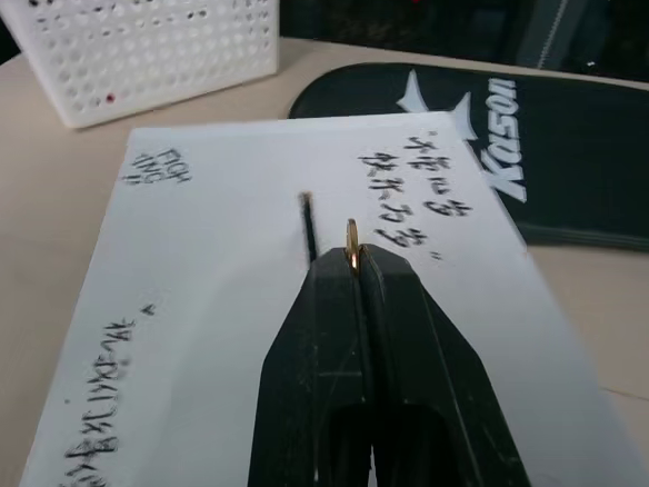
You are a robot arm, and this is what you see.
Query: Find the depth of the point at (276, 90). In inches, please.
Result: 17.9 in
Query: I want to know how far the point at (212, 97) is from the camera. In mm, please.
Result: 435 mm
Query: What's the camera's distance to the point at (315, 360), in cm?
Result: 6.2 cm
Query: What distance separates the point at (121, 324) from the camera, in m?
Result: 0.108 m
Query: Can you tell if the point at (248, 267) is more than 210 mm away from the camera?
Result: no
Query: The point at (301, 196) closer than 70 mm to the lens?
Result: no
